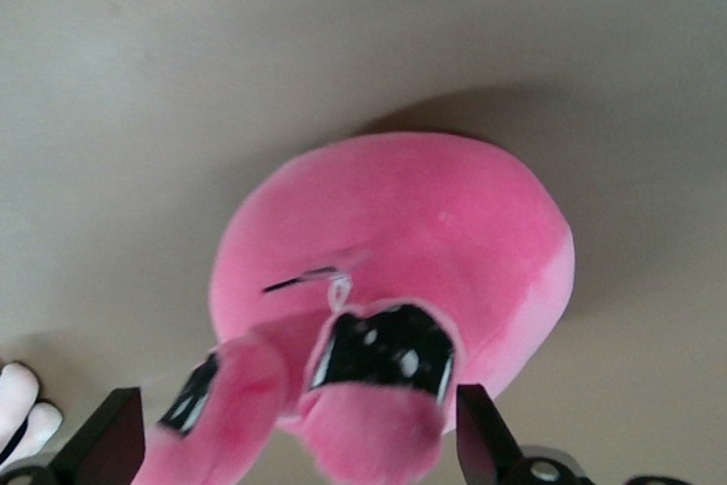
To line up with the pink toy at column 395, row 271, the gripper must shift right.
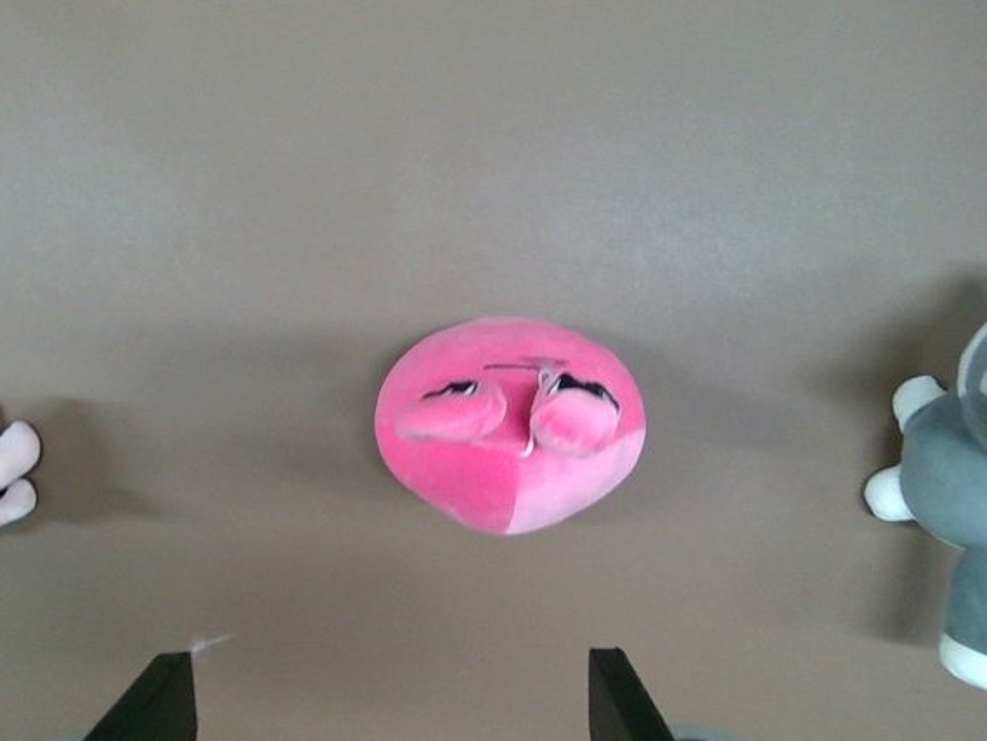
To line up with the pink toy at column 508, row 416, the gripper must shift right.
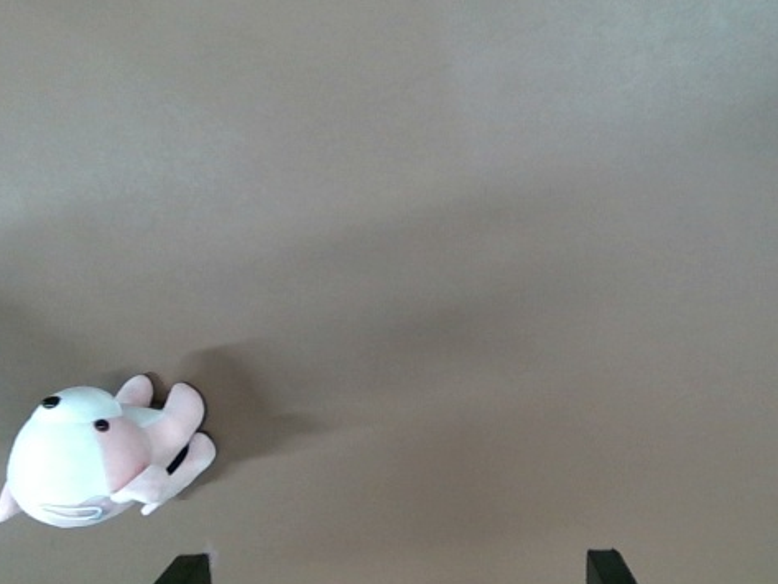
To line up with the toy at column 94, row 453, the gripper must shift left.
